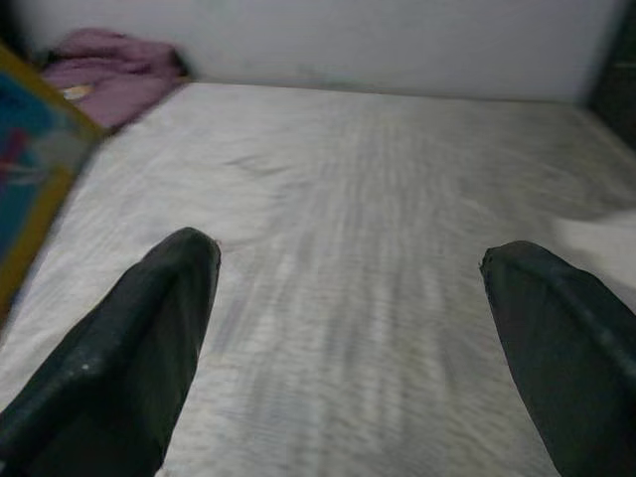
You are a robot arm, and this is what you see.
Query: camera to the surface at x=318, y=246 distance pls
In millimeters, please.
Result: Roughly 678mm from the viewpoint.
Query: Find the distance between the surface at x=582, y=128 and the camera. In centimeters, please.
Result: Looks like 106.6cm.
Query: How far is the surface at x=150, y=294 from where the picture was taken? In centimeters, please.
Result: It's about 6.8cm away.
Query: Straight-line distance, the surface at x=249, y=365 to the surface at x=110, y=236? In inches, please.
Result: That's roughly 14.8in.
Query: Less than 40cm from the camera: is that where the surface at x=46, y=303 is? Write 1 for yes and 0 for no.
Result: 0
